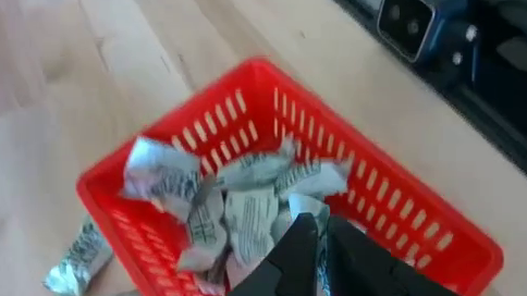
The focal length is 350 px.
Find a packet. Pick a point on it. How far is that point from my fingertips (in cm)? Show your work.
Where the fingertips would meet: at (322, 230), depth ≈ 11.0 cm
Packet: at (66, 280), depth ≈ 18.7 cm
Ahead = object depth − fingertip depth = 18.7 − 11.0 = 7.7 cm
Right of the fingertips ≈ -12.9 cm
Down from the fingertips ≈ 4.1 cm
Distance = √(ahead² + right² + down²) = √(7.7² + (-12.9)² + 4.1²) = 15.6 cm
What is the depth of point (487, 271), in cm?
12.8
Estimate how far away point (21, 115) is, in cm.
25.6
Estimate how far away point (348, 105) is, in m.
0.240
